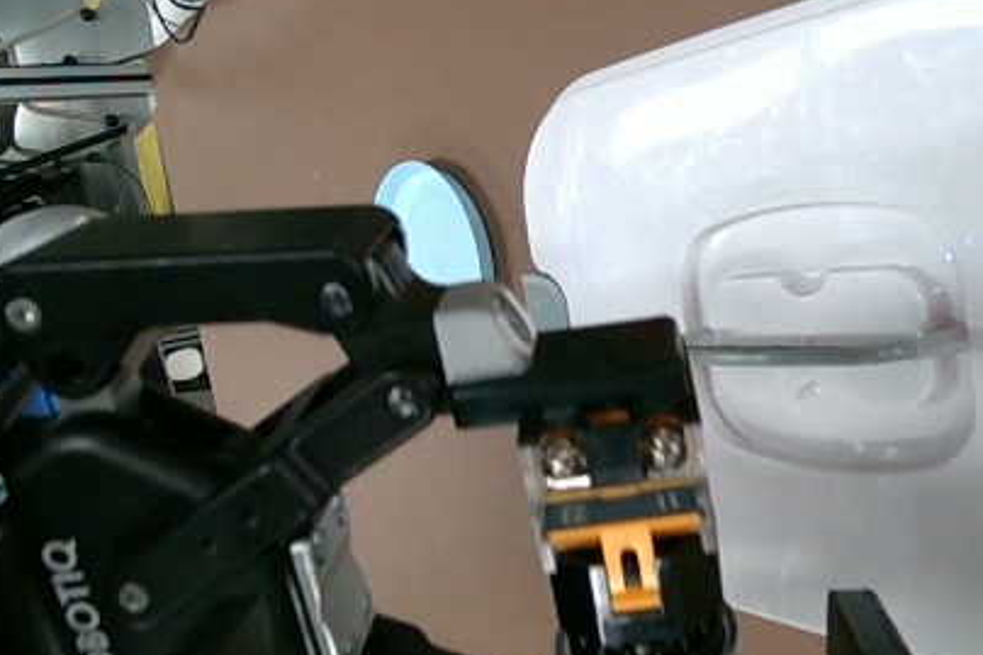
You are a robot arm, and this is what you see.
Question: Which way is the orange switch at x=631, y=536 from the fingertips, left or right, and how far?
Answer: right by 0.014 metres

